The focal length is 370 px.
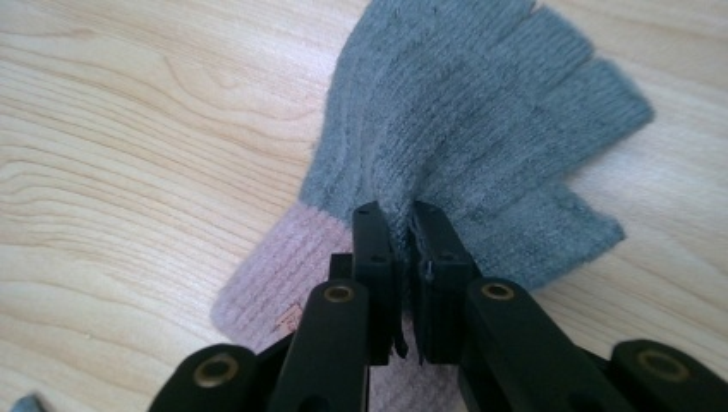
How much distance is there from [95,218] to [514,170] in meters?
0.172

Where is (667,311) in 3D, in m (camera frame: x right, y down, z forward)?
(0.093, 0.033, 0.114)

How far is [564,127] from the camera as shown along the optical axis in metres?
0.121

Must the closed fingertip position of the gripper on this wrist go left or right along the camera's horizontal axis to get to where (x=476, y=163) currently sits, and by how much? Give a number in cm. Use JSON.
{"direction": "right", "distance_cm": 2.4}

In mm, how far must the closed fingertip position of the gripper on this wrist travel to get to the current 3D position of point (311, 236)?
29

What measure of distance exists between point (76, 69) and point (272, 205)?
0.403 ft

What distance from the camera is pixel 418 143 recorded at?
107 mm

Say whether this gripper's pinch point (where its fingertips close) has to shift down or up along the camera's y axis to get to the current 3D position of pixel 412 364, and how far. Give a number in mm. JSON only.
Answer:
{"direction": "down", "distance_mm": 38}

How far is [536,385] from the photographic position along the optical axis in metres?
0.048

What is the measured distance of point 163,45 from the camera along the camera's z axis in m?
0.166

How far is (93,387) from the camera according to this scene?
6.00 inches

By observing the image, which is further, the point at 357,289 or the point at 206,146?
the point at 206,146

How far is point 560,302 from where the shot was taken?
0.384 feet

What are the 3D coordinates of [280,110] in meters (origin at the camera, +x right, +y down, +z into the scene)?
(-0.033, -0.038, 0.149)

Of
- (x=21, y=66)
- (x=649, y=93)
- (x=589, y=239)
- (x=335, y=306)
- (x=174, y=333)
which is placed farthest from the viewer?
(x=21, y=66)

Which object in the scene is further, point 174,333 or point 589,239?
point 174,333

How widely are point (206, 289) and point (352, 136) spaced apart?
85 mm

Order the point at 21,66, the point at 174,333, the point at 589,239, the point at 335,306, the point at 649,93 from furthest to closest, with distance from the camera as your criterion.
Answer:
the point at 21,66
the point at 174,333
the point at 649,93
the point at 589,239
the point at 335,306

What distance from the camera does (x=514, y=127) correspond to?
0.126 m

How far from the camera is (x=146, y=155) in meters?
0.161

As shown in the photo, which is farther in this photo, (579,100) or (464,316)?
(579,100)

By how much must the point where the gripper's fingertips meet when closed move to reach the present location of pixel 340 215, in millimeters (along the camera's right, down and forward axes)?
(-16, -3, 10)

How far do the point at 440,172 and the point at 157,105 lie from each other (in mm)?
129

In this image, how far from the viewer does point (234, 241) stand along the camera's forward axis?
147 mm

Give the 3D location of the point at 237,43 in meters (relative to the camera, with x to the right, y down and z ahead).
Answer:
(-0.053, -0.069, 0.157)

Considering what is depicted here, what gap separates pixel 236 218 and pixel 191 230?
0.067 ft

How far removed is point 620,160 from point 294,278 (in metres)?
0.114
